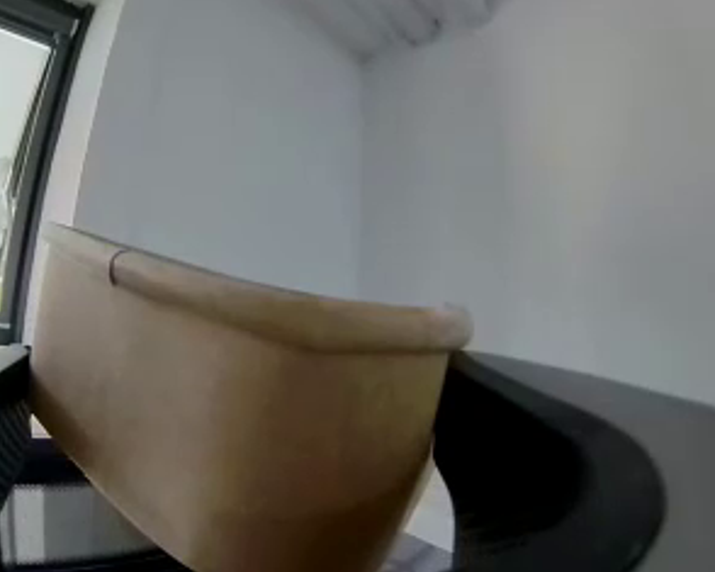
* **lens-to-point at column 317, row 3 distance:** 100.0cm
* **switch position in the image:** can't see any switch
